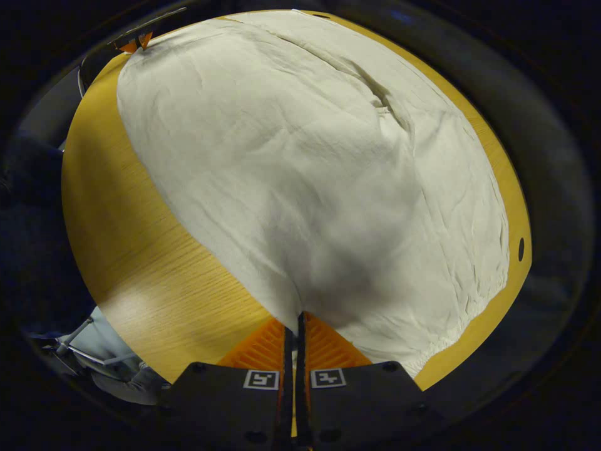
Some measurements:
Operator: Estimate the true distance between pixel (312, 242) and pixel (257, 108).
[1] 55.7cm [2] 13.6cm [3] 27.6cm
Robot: [2]
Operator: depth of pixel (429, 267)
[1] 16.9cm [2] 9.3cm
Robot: [1]
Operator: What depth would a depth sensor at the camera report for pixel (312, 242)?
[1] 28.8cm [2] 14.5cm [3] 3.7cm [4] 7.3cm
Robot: [2]
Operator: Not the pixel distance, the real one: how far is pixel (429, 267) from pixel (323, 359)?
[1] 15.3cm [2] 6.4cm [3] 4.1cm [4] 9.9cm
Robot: [1]
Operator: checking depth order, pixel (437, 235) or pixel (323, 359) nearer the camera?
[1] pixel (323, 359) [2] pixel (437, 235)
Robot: [1]
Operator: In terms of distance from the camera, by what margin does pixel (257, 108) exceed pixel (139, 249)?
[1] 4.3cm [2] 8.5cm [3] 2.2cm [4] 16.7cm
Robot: [3]
